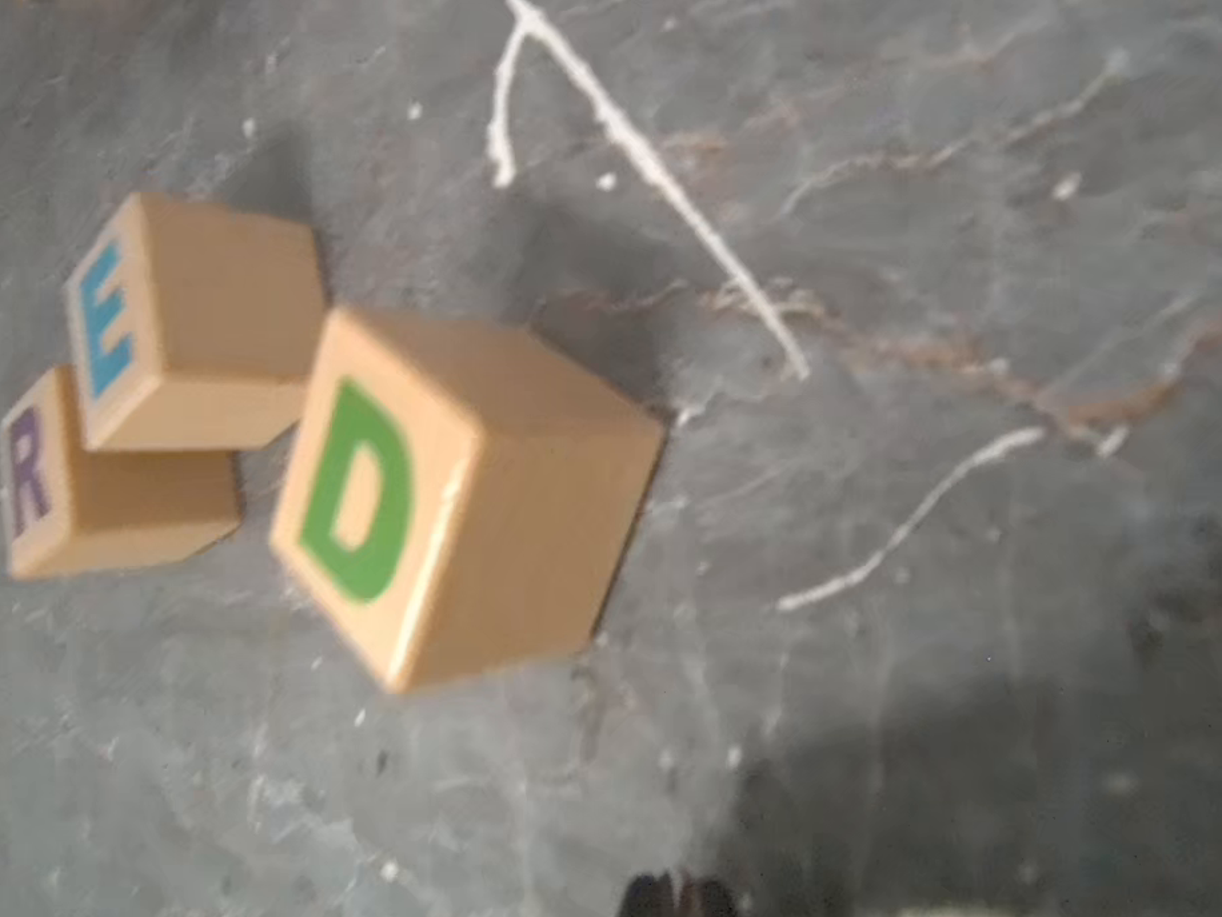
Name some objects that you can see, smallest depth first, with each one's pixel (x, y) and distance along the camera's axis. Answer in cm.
wooden letter block: [460, 498], 8.7 cm
wooden letter block: [192, 326], 13.4 cm
wooden letter block: [70, 509], 14.9 cm

